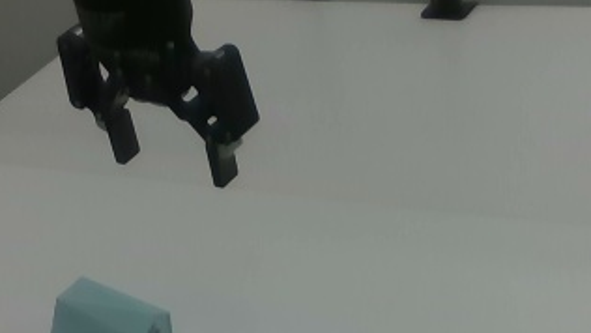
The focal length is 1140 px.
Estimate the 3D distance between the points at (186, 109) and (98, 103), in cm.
8.9
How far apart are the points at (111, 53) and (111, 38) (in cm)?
4.8
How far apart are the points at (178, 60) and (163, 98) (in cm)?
3.1
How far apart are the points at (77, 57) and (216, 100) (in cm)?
11.9
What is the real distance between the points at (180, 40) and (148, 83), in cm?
3.9
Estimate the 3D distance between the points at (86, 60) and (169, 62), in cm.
8.6
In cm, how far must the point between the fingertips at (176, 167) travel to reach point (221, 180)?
5.0
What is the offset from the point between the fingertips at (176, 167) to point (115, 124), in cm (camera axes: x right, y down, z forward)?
-4.5, -3.1, 0.0
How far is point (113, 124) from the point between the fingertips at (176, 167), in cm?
5.5
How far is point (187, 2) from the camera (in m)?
0.735
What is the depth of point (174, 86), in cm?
75.1
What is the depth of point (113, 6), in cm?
70.8
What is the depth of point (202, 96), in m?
0.761
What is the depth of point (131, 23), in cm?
71.3
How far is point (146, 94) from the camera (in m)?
0.774
